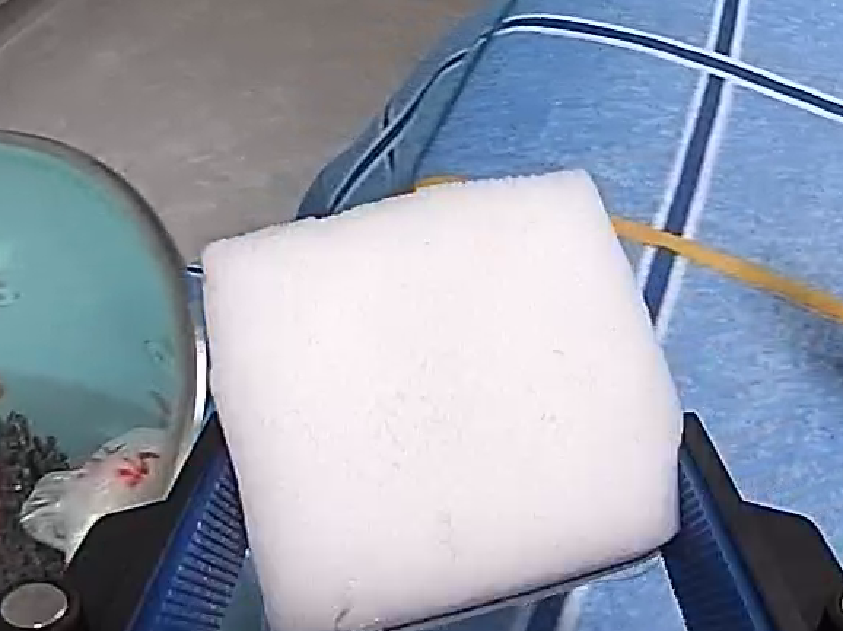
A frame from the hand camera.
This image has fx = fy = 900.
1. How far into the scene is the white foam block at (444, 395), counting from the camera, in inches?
4.1 inches.
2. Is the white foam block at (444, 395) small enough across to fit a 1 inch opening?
Nope.
